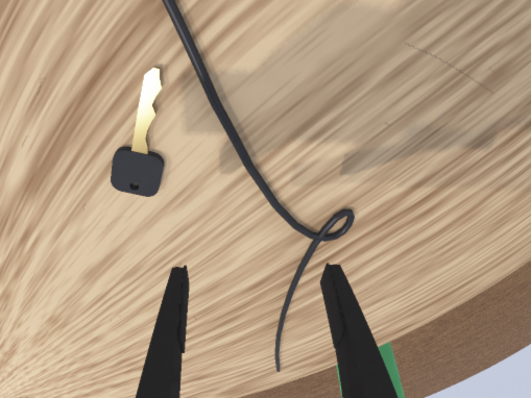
Q: In this picture, the key at (139,155) is left of the gripper or right?
[A] right [B] left
A: [B]
Q: 2.6 centimetres forward along the gripper axis — would that still leave it short of the key at (139,155)?
[A] No [B] Yes
A: [B]
Q: Exercise: find the lateral displacement from the fingertips to the point at (293,264).
[A] right 2.7 centimetres [B] left 2.7 centimetres
A: [A]
